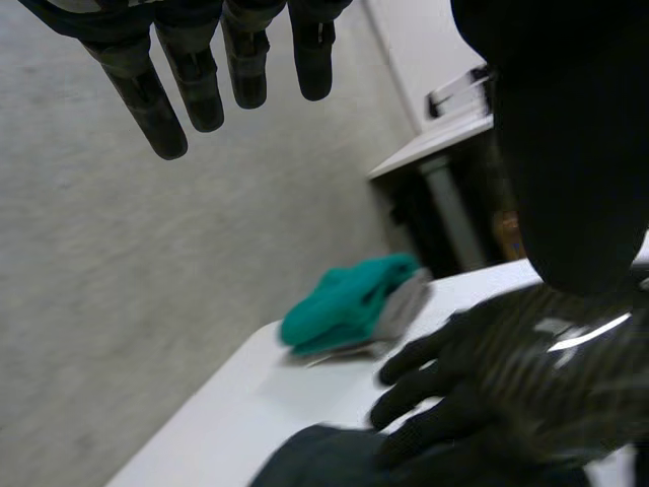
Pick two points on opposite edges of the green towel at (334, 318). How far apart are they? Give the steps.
Real span ≈ 22.0 cm
Endpoints: (301, 354), (396, 254)
Span in the image = √((396 − 301)² + (354 − 254)²) = 138 px
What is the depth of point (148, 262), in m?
0.772
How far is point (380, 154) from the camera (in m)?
1.969
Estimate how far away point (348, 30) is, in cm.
206.1
